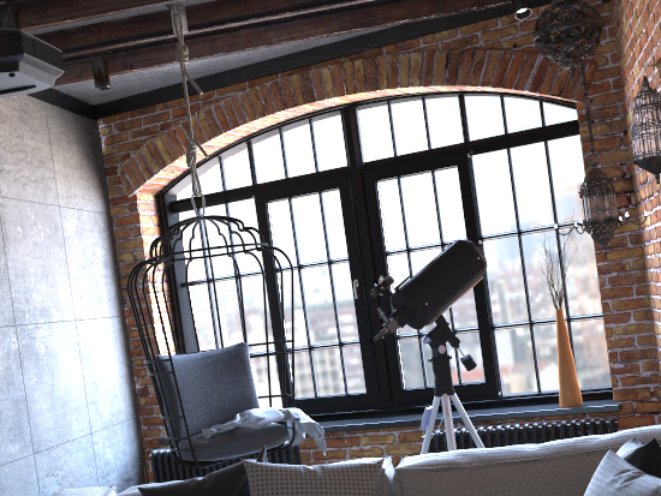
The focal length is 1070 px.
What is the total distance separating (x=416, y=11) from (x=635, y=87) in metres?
1.19

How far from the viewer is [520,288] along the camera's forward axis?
4359 cm

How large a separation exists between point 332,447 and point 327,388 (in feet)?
126

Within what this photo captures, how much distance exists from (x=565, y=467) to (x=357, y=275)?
3.18m

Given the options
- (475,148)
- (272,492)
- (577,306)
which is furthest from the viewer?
(577,306)

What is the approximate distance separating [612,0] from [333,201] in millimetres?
39488

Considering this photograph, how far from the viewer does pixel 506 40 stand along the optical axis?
5817mm

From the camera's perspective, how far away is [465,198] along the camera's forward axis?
20.3 ft

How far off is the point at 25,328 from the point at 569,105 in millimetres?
3150

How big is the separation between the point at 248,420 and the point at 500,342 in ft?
130

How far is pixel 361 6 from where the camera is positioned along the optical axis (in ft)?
18.2

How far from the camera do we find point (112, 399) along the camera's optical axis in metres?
6.58

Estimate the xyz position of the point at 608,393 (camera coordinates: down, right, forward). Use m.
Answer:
(0.79, 1.52, 5.77)

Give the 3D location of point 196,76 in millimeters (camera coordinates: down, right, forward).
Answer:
(-1044, -819, 6631)

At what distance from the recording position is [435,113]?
44.5 meters

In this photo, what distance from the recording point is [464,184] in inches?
244

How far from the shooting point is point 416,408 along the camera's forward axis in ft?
20.7

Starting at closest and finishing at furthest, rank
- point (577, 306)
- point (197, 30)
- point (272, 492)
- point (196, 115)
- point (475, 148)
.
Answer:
point (272, 492) < point (197, 30) < point (475, 148) < point (196, 115) < point (577, 306)

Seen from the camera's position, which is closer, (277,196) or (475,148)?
(475,148)

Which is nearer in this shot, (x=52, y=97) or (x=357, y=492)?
(x=357, y=492)

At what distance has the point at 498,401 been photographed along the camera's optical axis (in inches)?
239

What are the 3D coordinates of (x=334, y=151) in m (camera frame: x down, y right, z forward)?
(-3.99, 0.18, 45.01)

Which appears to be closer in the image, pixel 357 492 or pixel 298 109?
pixel 357 492
